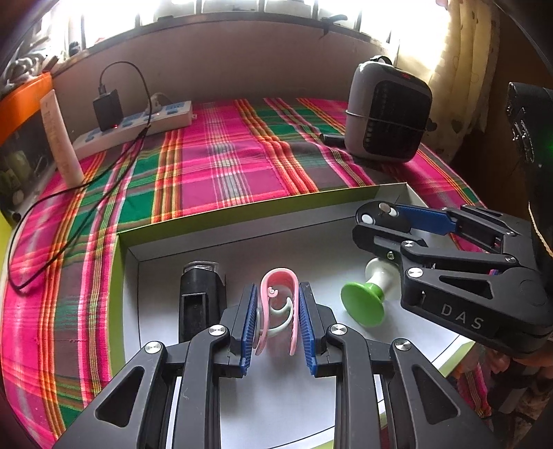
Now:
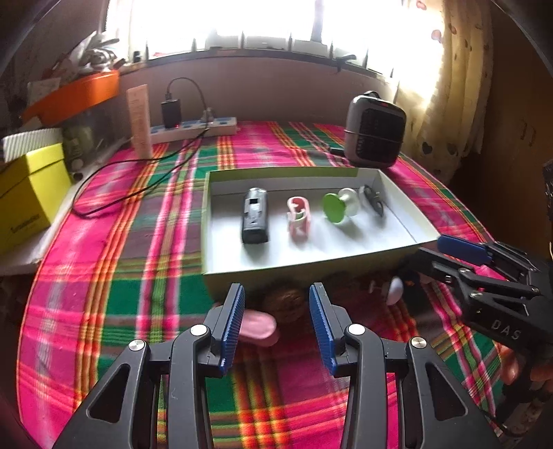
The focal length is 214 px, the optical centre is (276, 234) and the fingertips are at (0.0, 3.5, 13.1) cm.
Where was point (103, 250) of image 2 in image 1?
[39, 355]
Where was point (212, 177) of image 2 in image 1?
[125, 240]
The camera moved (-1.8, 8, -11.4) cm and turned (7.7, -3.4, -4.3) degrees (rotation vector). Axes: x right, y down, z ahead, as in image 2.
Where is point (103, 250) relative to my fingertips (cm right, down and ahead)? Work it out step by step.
Same point in image 1: (39, 355)
Lens distortion: too large to triangulate
Depth ≈ 17.9 cm
Right of the camera ≈ -19.1 cm
Down from the camera ≈ 1.7 cm
From the fingertips = (right, down, depth) - fingertips = (-19.1, 1.7, 17.9) - (0.0, 3.5, 13.1) = (-19.1, -1.8, 4.8) cm
Is that point where the fingertips would close? no
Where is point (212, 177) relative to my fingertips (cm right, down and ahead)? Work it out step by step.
Same point in image 1: (125, 240)
Lens distortion: large, but it mostly cancels out here
Corrected for the turn = (125, 240) rotated by (-7.7, 3.4, 4.3) degrees = (141, 258)
Disparity in y = 258 - 177 = 81 px
Pixels from centre = 258 - 234 = 24 px
Depth = (focal length · move down - pixels from centre · move ahead) / disparity = (214 · 8 - 24 · (-11.4)) / 81 = (1712 - (-273.6)) / 81 = 1985.6 / 81 = 24.5 cm
Right of the camera ≈ -7.7 cm
Down from the camera ≈ -6.9 cm
From the fingertips = (right, down, depth) - fingertips = (-7.7, -6.9, 24.5) - (0.0, 3.5, 13.1) = (-7.7, -10.4, 11.4) cm
Is that point where the fingertips would close? no
